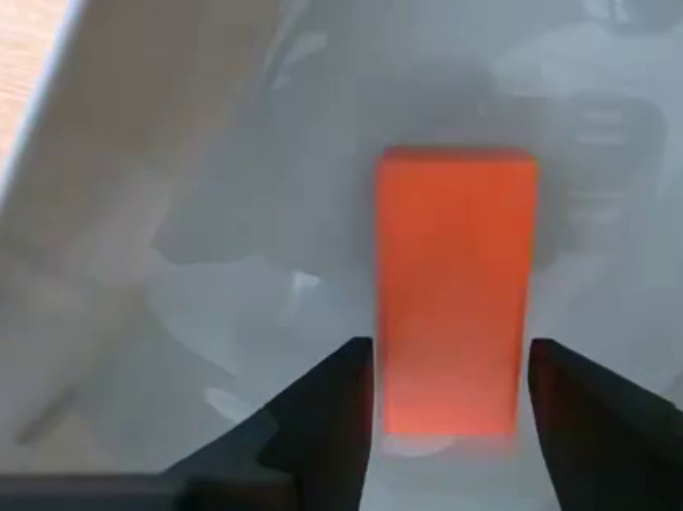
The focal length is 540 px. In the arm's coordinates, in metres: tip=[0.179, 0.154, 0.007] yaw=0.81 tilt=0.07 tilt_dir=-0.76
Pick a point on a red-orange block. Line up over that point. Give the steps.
Red-orange block: at (456, 284)
Going straight down, the gripper lands at: (459, 354)
Gap right in the image: about -0.002 m
Gap up in the image: about 0.019 m
Image right, in the arm's axes = (cos(yaw), sin(yaw)) = (cos(0.81), sin(0.81)) = (0.689, 0.724)
Image up, in the arm's axes = (-sin(yaw), cos(yaw)) = (-0.724, 0.689)
Move = gap right * image right + gap up * image up = -0.002 * (0.689, 0.724) + 0.019 * (-0.724, 0.689) = (-0.015, 0.012) m
Goal = tip + move = (0.179, 0.154) + (-0.015, 0.012) = (0.164, 0.166) m
Length of the move = sqrt((-0.015)^2 + 0.012^2) = 0.019 m
Lined up already (within 0.02 m)? 0.019 < 0.02, so yes
